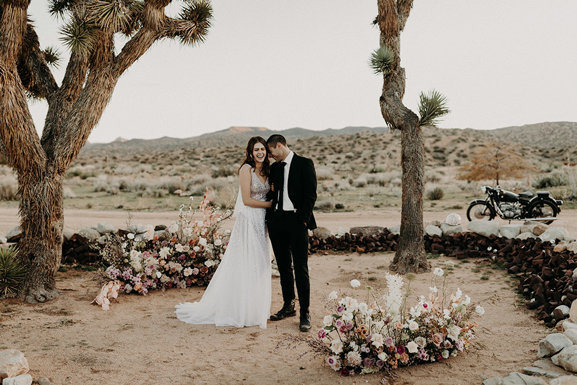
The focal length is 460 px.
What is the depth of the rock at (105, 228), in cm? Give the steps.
Endpoints: (97, 229), (115, 227)
True size ≈ 34.7 cm
Size in the image = √((115 - 97)² + (229 - 227)²) = 18 px
Distance from the camera = focal length × true size / size in the image = 460 × 34.7 / 18 = 886.8 cm
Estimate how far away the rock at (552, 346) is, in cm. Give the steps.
Endpoints: (537, 355), (569, 338)
True size ≈ 29.4 cm
Size in the image = √((569 - 537)² + (355 - 338)²) = 36 px
Distance from the camera = focal length × true size / size in the image = 460 × 29.4 / 36 = 375.7 cm
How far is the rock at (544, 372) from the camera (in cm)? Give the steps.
Endpoints: (523, 369), (561, 375)
True size ≈ 28.9 cm
Size in the image = √((561 - 523)² + (375 - 369)²) = 38 px
Distance from the camera = focal length × true size / size in the image = 460 × 28.9 / 38 = 349.8 cm
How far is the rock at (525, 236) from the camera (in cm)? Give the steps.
Endpoints: (514, 238), (537, 236)
True size ≈ 40.0 cm
Size in the image = √((537 - 514)² + (238 - 236)²) = 23 px
Distance from the camera = focal length × true size / size in the image = 460 × 40.0 / 23 = 800.0 cm
